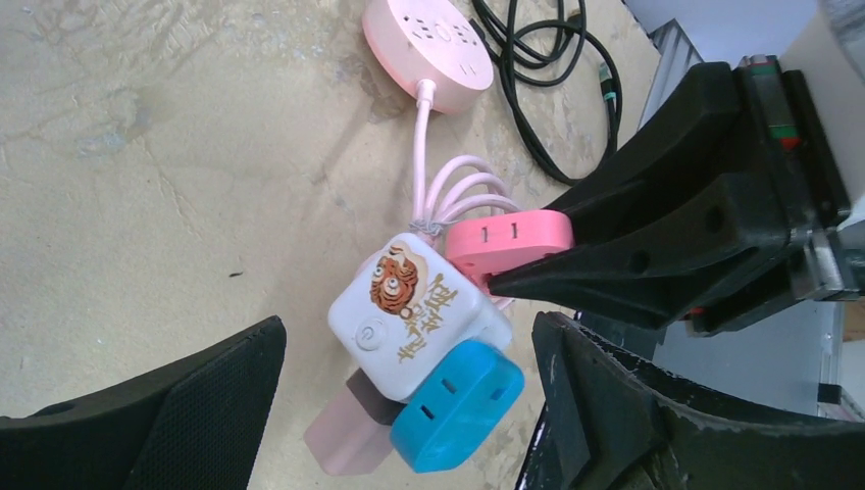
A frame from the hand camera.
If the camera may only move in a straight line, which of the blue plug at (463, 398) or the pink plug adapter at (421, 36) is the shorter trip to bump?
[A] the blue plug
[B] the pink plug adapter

A

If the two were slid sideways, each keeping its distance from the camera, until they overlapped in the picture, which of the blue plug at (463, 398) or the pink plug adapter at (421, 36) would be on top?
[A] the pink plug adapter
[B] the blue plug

B

